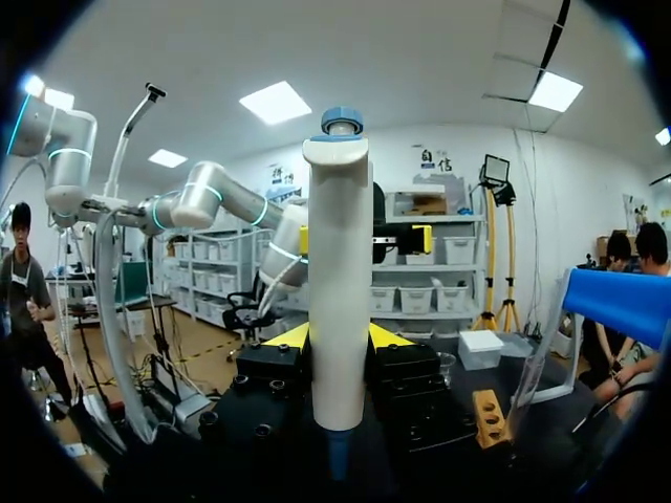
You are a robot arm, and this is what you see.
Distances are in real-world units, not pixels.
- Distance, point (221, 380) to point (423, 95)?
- 3.24 m
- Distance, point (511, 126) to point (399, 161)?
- 1.66 m
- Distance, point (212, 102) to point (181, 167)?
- 2.25 m
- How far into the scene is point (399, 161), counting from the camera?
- 2.37 m
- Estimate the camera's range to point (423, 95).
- 1.77 m
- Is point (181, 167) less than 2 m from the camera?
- No
